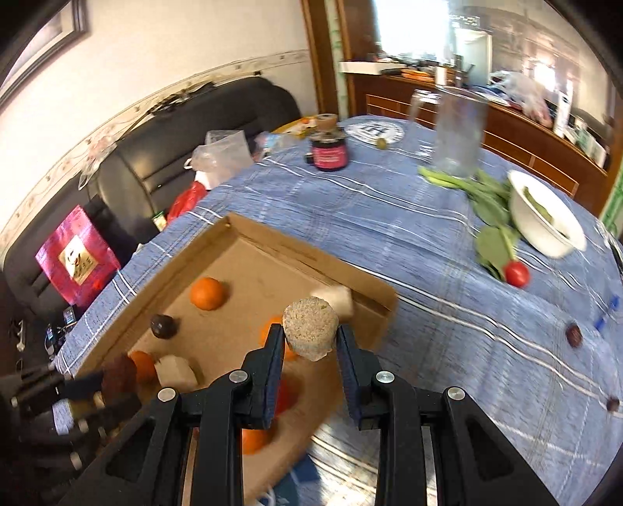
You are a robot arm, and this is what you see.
Depth estimate for the surface at (363, 145), please. Report lengths in cm. Just the number.
40
Is the pale cork stopper at (310, 333) at less than 6 cm from the camera?
No.
What's the depth of the surface at (282, 82) in this frame (cm)? Just the number.
112
